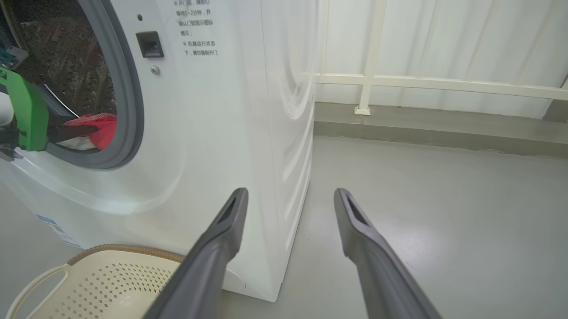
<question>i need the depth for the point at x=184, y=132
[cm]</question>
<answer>22.6 cm, roughly.</answer>
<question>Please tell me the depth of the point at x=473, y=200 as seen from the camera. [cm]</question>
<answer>60.8 cm, roughly.</answer>
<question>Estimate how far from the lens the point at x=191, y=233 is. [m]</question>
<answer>0.313 m.</answer>
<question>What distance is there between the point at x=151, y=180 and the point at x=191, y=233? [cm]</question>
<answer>9.4 cm or so.</answer>
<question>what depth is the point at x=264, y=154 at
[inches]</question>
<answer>8.9 in or so.</answer>
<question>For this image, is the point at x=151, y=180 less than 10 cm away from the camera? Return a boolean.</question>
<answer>false</answer>
